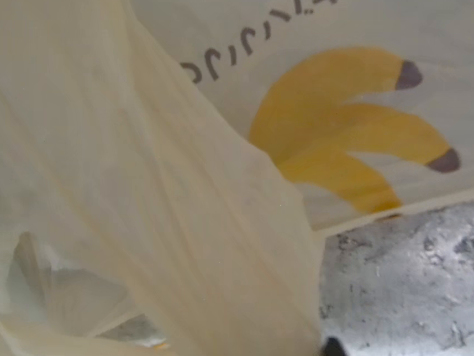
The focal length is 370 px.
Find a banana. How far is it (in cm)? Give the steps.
Location: (312, 124)
Edge pixels: (305, 59), (398, 206)
Apparent span = √((398 - 305)² + (206 - 59)²) = 174 px
Real span ≈ 5.2 cm
Depth = focal length · real span / apparent span = 370 · 5.2 / 174 = 11.1 cm
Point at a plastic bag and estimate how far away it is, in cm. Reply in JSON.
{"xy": [467, 4], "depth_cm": 10.6}
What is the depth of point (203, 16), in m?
0.12
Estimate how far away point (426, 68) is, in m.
0.11
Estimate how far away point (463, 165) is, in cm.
11.4
